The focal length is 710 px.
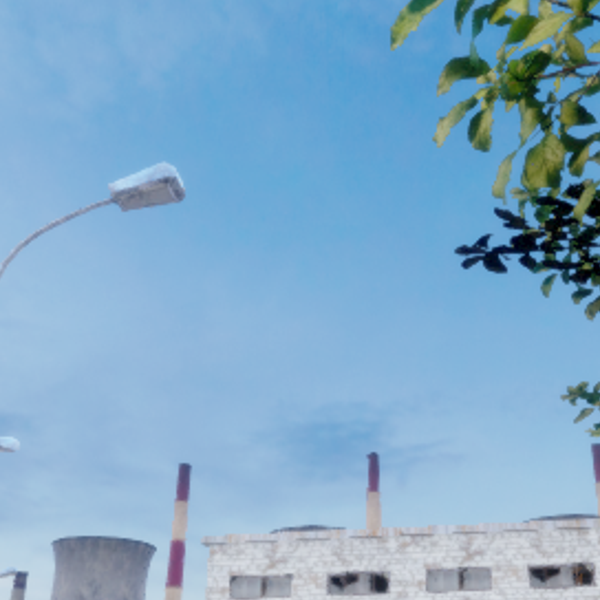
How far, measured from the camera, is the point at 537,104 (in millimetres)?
2818

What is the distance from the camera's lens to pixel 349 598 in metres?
29.4

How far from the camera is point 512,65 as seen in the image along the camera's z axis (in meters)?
2.70

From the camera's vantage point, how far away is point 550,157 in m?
2.98

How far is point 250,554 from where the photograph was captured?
104 feet

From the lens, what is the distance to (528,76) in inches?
108

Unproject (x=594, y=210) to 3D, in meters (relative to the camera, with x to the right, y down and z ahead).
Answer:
(1.50, -0.43, 3.54)

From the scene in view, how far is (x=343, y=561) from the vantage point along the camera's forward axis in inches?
1197

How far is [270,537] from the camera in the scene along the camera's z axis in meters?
31.6

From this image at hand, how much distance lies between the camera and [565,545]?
2844 centimetres
